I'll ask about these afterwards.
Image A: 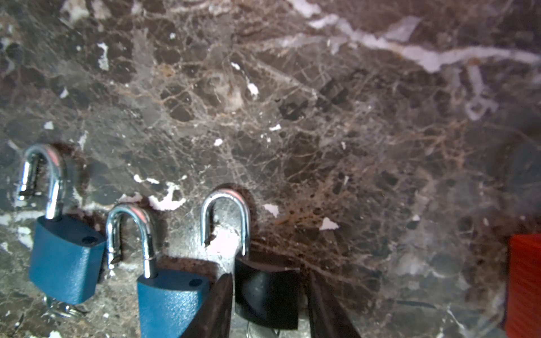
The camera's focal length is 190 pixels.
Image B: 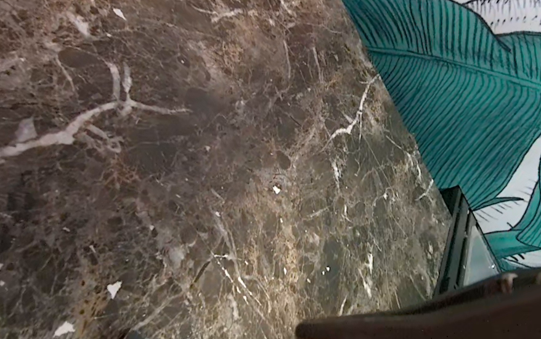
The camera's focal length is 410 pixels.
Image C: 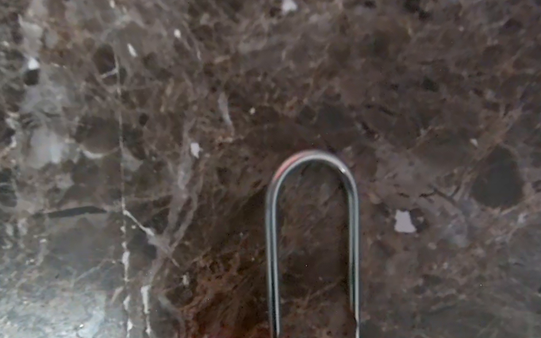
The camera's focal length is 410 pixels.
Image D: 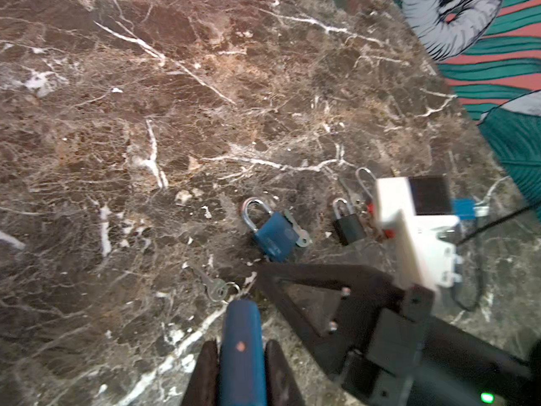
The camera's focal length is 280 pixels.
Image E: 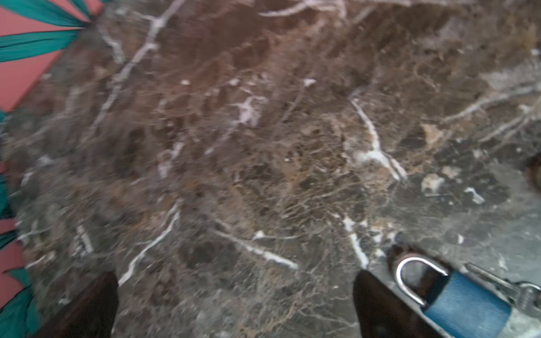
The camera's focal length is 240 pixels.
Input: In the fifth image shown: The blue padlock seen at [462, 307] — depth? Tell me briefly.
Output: It's about 19.7 cm away.
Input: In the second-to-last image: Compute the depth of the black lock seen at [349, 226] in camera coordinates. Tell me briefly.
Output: The depth is 32.6 cm.
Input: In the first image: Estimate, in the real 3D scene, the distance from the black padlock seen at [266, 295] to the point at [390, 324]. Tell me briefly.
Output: Roughly 6.5 cm.
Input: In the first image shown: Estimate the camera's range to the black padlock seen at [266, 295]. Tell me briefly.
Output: 8.4 cm.
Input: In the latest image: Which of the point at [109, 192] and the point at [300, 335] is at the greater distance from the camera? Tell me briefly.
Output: The point at [109, 192] is farther.
